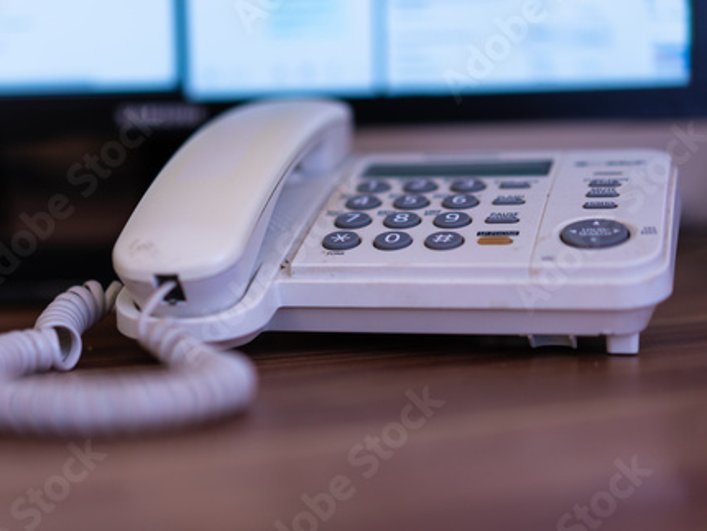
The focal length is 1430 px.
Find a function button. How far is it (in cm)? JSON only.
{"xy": [594, 234], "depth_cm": 54.9}
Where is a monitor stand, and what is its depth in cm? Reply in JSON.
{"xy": [5, 262], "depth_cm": 69.8}
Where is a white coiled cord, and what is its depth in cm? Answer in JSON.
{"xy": [92, 397], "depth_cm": 47.4}
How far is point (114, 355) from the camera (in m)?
0.574
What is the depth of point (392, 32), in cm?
69.7
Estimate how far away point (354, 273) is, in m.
0.556
